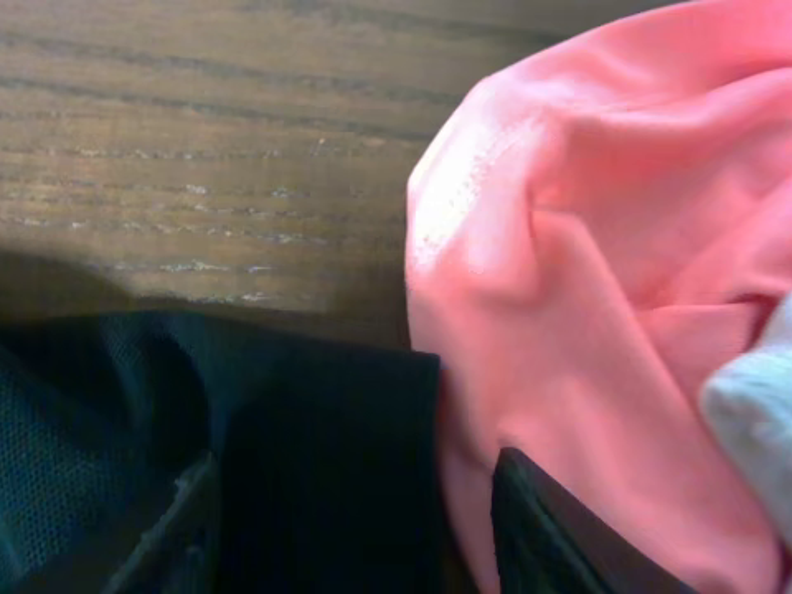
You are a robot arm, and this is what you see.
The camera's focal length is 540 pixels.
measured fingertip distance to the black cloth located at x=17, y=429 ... 5.9 cm.
